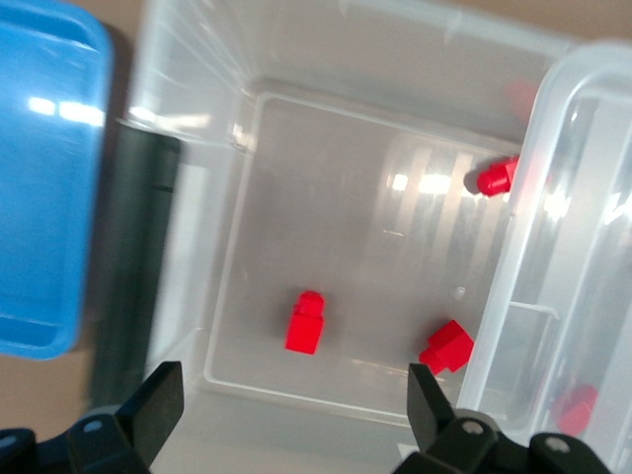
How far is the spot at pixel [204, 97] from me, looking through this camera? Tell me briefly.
I'd say 10.8 inches.
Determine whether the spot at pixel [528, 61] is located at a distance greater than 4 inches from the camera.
Yes.
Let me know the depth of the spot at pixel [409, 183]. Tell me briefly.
The depth is 15.0 inches.
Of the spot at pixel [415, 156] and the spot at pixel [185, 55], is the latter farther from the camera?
No.
